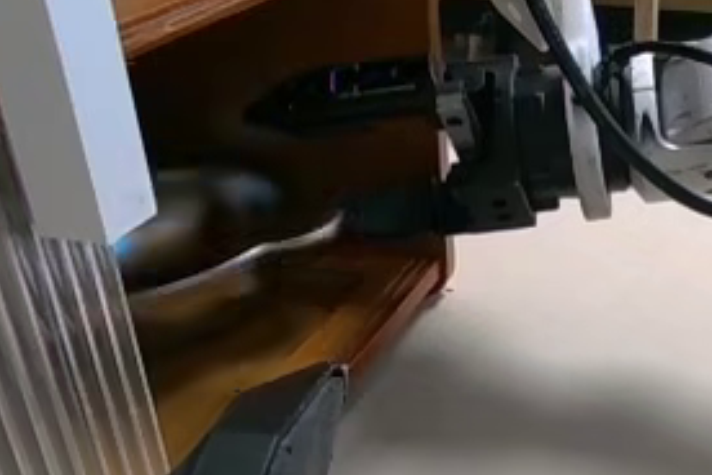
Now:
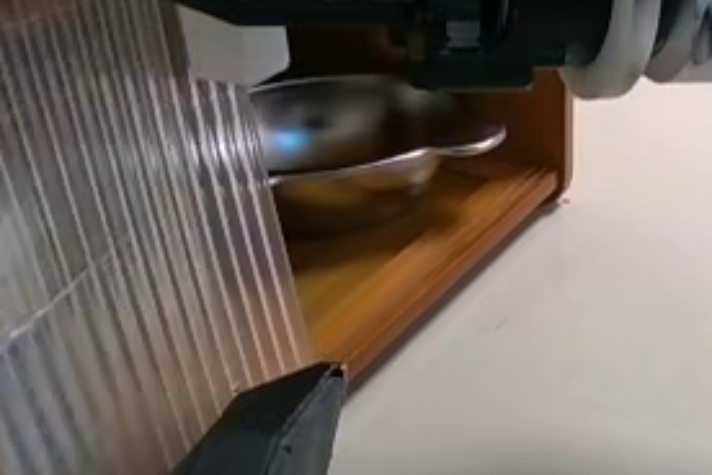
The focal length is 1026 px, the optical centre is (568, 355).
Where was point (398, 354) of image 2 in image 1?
hidden
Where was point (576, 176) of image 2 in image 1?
[458, 265]
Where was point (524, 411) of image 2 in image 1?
out of view
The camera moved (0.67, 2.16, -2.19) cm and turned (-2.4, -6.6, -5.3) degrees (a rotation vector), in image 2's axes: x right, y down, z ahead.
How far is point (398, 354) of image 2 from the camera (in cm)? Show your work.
Match in image 1: hidden, so can't triangulate
Depth ≈ 39.5 cm
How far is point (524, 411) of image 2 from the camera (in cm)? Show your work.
Match in image 1: out of view, so can't triangulate
Depth ≈ 36.4 cm
